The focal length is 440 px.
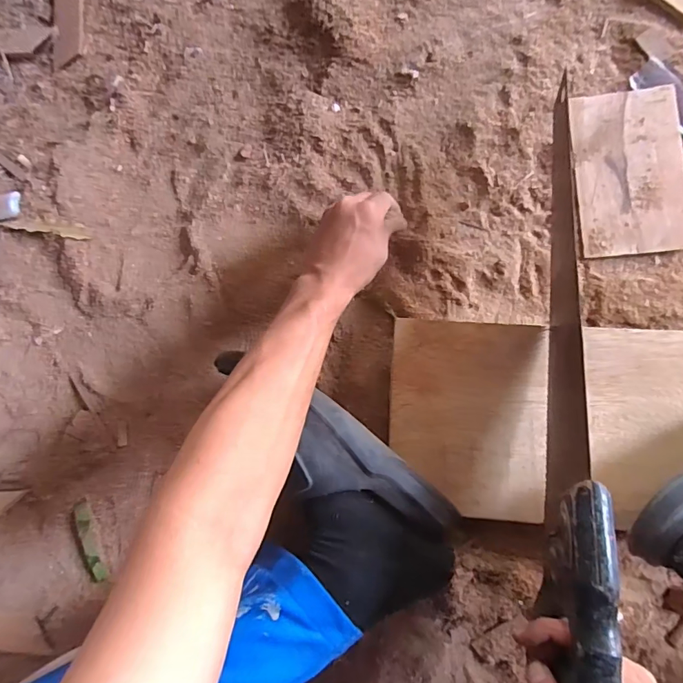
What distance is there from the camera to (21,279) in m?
0.541

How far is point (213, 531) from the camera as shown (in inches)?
9.66

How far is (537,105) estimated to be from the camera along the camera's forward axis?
525 mm

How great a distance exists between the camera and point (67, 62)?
1.925 feet

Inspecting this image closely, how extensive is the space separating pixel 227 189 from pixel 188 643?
0.478 meters

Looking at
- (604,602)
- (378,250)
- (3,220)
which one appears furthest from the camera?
(3,220)

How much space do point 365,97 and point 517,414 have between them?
1.337ft

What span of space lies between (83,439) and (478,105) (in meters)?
0.593

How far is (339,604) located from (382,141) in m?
0.486

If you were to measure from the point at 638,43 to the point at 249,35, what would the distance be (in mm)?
465

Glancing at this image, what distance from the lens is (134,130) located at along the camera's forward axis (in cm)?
57.0

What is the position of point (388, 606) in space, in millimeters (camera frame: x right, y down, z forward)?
(39, 220, 359)

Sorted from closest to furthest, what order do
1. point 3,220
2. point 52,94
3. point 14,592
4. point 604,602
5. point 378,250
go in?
point 604,602 → point 378,250 → point 14,592 → point 3,220 → point 52,94

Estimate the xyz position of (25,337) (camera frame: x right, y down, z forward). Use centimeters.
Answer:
(-38.9, -0.4, 53.7)

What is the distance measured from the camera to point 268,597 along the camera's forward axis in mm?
342

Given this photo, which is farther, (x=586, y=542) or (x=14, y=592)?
(x=14, y=592)

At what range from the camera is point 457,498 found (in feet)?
1.418

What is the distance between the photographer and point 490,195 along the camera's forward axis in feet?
1.690

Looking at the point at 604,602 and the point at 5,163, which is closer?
the point at 604,602

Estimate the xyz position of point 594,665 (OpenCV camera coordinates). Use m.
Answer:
(0.151, 0.194, 0.260)

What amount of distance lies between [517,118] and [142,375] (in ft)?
1.724

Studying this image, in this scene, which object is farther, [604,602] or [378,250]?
[378,250]

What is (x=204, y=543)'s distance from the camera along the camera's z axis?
0.238 metres
